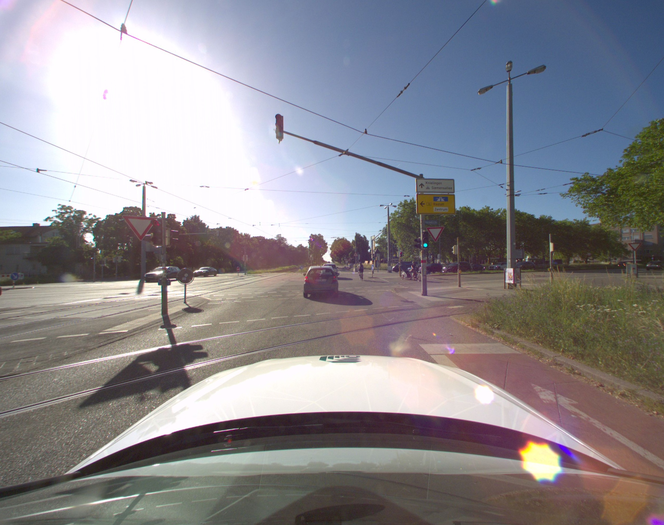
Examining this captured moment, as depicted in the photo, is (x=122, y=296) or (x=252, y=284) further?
(x=252, y=284)

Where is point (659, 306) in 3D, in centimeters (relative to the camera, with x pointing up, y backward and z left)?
(-87, -475, -617)

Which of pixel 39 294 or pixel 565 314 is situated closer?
pixel 565 314

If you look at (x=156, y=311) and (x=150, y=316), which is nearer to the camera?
(x=150, y=316)

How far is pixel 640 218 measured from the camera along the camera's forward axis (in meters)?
34.4

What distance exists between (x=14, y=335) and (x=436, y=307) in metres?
11.9

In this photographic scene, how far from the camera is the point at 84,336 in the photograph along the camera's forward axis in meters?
5.69

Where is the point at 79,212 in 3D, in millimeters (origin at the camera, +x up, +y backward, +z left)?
(8709, -45381, 47014)

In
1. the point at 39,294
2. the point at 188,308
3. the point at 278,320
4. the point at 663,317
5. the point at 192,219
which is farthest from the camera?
the point at 192,219

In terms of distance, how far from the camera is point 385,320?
7.02 m

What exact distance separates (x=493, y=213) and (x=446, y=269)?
142 ft

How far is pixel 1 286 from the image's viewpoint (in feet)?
41.1

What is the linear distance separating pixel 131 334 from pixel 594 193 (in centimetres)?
4260

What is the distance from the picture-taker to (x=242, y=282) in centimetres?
2421

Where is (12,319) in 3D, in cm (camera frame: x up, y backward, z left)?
(-190, -817, 1067)

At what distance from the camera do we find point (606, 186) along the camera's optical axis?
29.3 metres

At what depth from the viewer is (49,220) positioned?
146 ft

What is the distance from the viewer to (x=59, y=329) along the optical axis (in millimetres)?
6555

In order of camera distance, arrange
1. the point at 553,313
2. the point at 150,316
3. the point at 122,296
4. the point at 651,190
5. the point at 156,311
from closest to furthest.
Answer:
the point at 553,313
the point at 150,316
the point at 156,311
the point at 122,296
the point at 651,190

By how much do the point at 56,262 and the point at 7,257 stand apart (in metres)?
26.8

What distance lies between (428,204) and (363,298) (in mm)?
5519

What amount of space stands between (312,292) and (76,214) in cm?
5900

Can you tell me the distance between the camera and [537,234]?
226 ft
